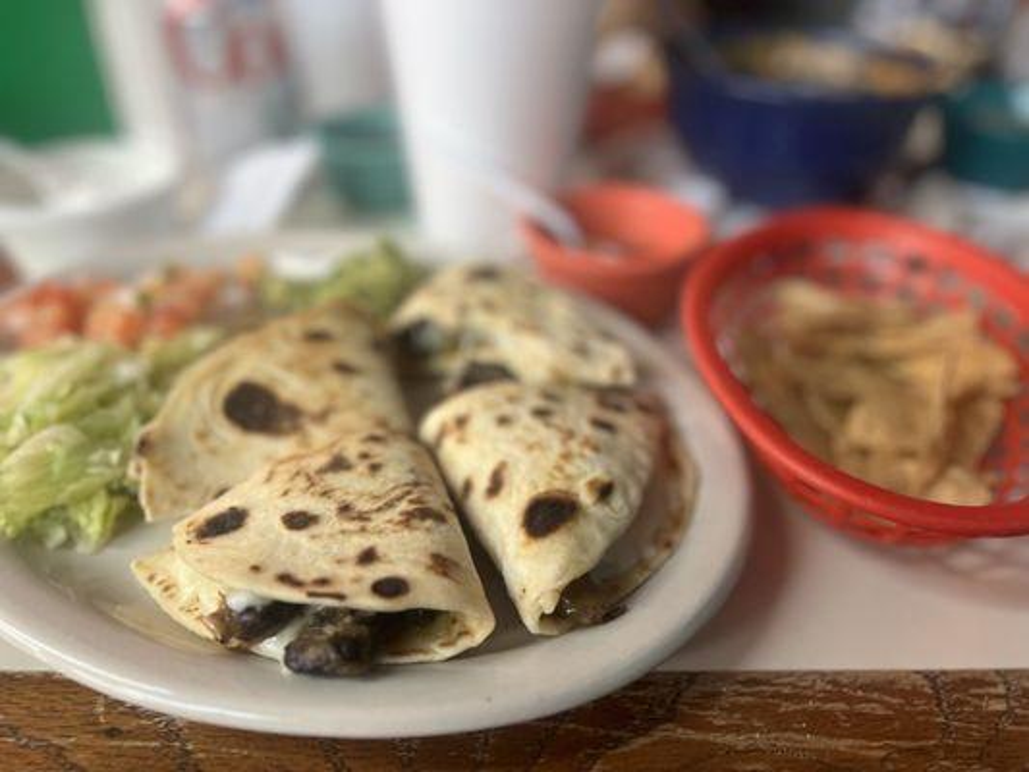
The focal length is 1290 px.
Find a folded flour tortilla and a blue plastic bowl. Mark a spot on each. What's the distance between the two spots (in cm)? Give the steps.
Folded flour tortilla: at (327, 562), depth: about 44.4 cm
Blue plastic bowl: at (784, 128), depth: about 66.8 cm
Gap across the image: about 28.1 cm
Depth gap = 66.8 - 44.4 = 22.4 cm
Distance = sqrt(gap across the image^2 + depth gap^2) = sqrt(28.1^2 + 22.4^2) = 35.9 cm
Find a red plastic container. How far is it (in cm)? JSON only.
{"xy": [639, 242], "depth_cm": 67.7}
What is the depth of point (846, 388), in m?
0.560
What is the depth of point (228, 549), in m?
0.446
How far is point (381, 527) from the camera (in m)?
0.458
